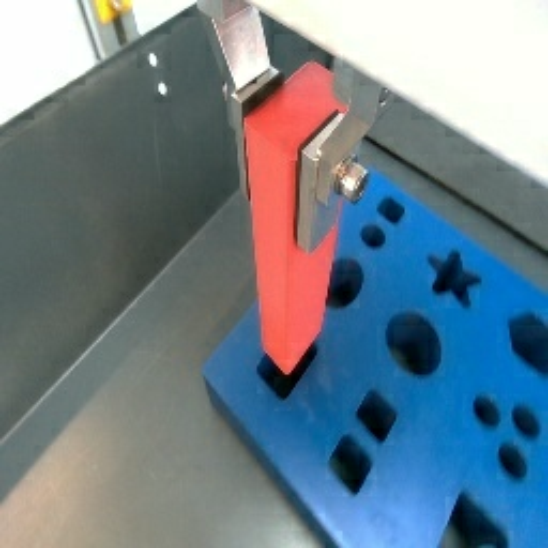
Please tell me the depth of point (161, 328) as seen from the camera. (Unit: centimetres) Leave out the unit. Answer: 32
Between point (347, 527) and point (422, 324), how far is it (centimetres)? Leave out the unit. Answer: 14
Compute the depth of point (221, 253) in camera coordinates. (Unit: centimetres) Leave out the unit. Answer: 36
